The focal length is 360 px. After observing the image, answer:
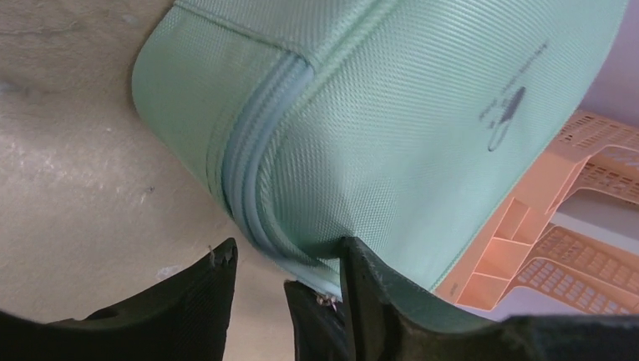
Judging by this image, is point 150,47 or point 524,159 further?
point 524,159

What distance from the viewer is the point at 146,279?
211mm

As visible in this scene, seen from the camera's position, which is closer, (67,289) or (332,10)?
(332,10)

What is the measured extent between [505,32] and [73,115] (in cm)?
17.9

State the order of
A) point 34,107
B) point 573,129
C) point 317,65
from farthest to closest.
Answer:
1. point 573,129
2. point 34,107
3. point 317,65

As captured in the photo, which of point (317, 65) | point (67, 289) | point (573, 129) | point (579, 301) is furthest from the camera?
point (579, 301)

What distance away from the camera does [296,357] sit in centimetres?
19.3

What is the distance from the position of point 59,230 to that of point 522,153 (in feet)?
0.88

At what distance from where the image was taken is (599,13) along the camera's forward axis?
0.629 ft

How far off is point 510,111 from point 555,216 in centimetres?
46.6

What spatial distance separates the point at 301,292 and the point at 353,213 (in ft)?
0.19

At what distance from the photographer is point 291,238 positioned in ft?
0.43

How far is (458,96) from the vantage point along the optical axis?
5.92 inches

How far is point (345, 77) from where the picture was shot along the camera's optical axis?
10.9 centimetres

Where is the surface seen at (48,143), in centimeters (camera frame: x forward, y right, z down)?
(14.2, -11.0, -1.5)

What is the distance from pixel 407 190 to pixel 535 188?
0.43m

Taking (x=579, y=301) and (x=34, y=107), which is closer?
(x=34, y=107)

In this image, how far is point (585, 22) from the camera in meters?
0.19

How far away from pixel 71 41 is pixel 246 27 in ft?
0.23

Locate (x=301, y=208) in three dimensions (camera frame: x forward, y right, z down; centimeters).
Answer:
(12.6, -0.6, 1.0)

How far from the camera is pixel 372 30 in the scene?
10.8cm

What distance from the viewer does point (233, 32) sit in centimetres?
11.8

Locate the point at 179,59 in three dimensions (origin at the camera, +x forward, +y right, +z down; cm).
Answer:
(12.9, -5.1, -4.4)
